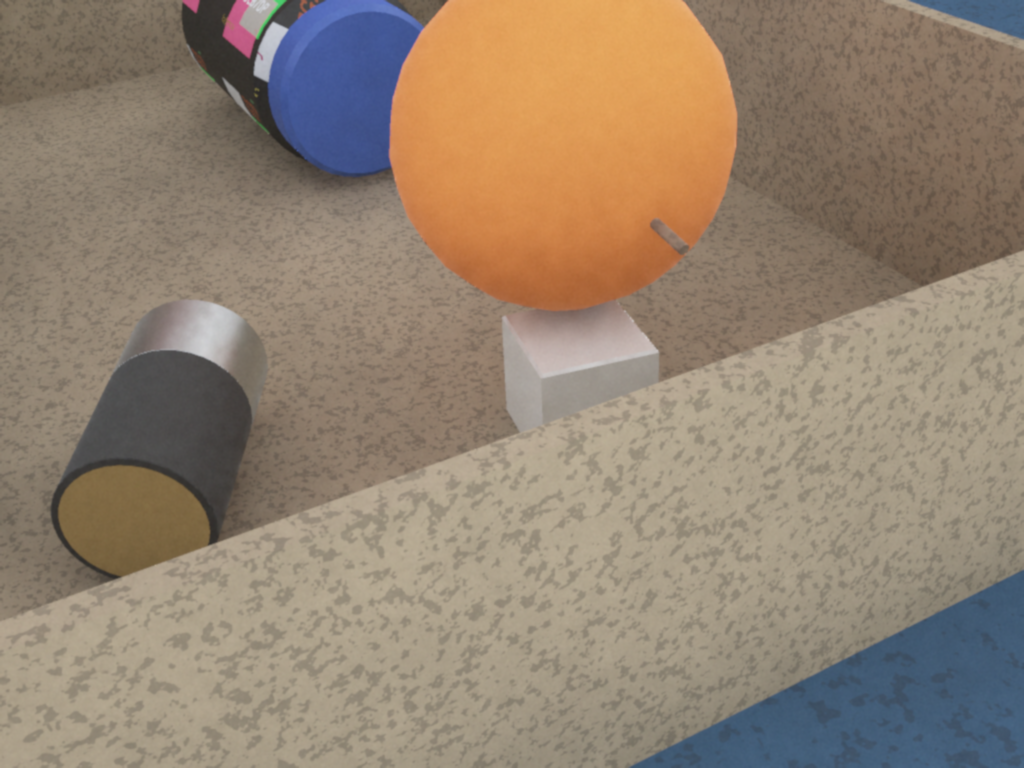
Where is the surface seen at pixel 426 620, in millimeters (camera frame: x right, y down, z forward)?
(-12, 33, 171)

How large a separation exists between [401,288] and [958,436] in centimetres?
18.0

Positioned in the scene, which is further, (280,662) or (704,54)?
(704,54)

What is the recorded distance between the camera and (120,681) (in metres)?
0.149

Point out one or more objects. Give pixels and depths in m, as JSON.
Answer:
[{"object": "battery", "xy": [163, 441], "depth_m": 0.241}]

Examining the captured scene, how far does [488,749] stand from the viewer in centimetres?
19.2

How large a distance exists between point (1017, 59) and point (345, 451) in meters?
0.183

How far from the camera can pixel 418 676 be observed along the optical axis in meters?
0.175

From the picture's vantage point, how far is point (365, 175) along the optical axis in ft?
1.347

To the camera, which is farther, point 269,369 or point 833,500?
point 269,369

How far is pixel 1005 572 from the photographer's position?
247mm

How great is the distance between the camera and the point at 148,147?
0.447m

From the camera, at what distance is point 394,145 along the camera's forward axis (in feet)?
0.861

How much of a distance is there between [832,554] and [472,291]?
0.161 m

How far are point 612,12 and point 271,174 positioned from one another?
208 mm

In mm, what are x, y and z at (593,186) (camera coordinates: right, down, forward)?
(16, -39, 240)

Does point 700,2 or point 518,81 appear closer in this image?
point 518,81

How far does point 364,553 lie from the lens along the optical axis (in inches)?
6.26
